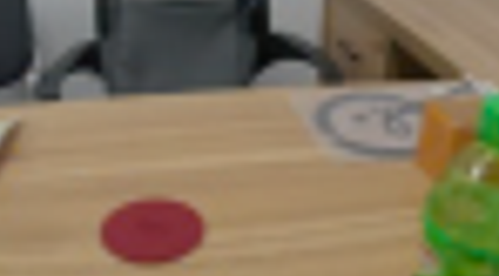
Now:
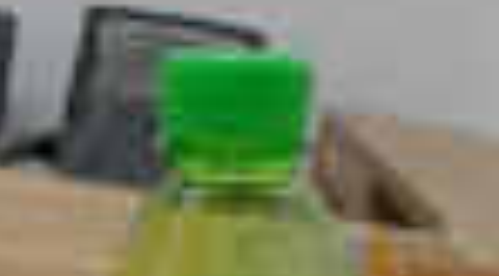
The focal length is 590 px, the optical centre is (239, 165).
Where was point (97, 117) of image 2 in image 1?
[131, 23]
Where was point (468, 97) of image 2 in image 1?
out of view
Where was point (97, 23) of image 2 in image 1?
out of view
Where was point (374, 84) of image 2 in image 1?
out of view
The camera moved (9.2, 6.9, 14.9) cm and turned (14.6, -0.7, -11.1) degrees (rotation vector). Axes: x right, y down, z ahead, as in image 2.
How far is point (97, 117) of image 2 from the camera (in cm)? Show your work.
In image 1: (131, 23)
Lens distortion: small
Without the rotation = (131, 23) rotated by (-14.6, 0.7, 11.1) degrees = (156, 159)
Disparity in x = 156 − 97 = 59 px
Pixels from centre = 156 − 239 = -83 px
Depth = (focal length × move right − pixels from centre × move ahead) ÷ disparity = (590 × 9.2 − (-83) × 14.9) ÷ 59 = (5428 − (-1236.7)) ÷ 59 = 6664.7 ÷ 59 = 113.0 cm
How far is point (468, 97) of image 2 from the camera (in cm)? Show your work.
In image 1: out of view, so can't triangulate
Depth ≈ 155.6 cm
